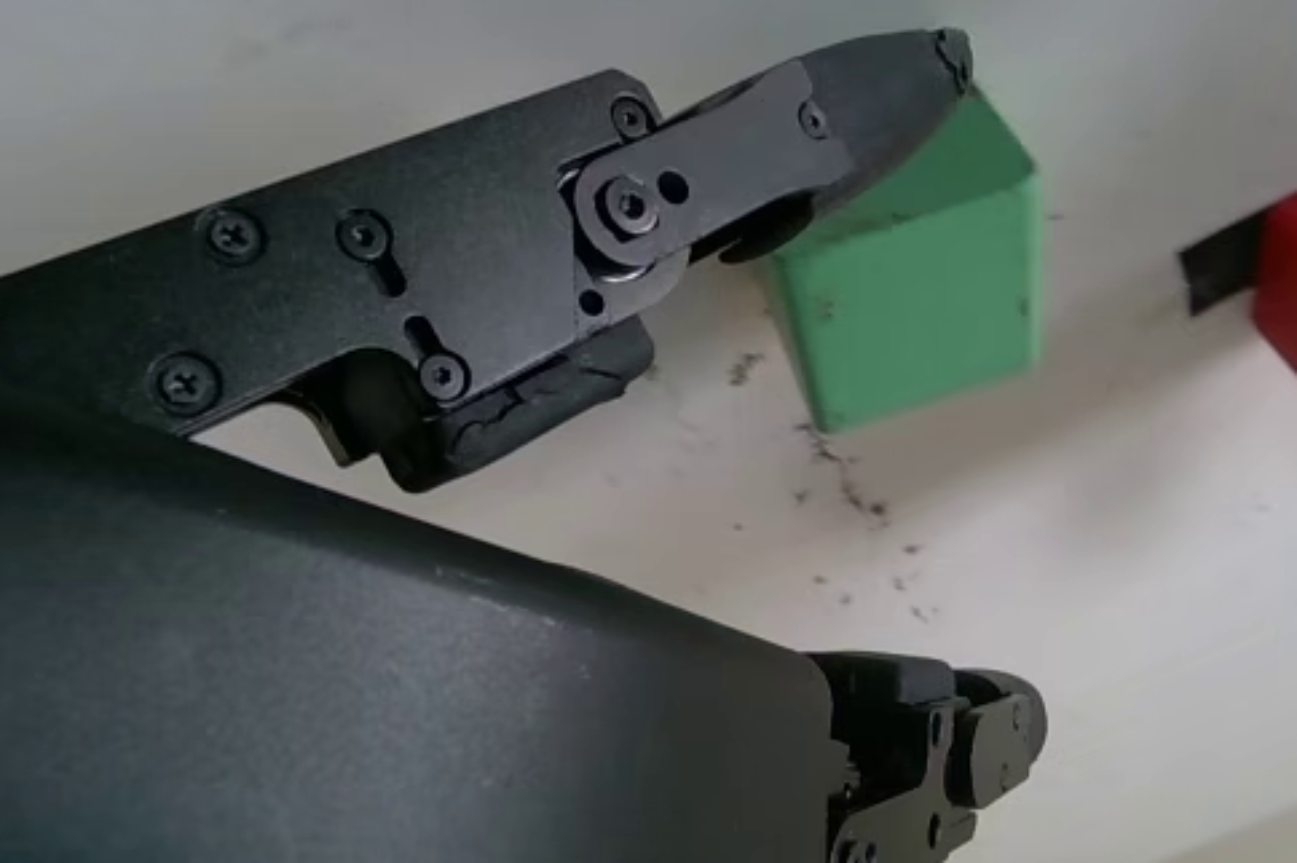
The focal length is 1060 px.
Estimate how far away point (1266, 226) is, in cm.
26.1
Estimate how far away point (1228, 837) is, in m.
0.699
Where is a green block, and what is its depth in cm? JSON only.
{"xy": [909, 296], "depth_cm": 17.8}
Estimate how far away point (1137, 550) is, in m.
0.373
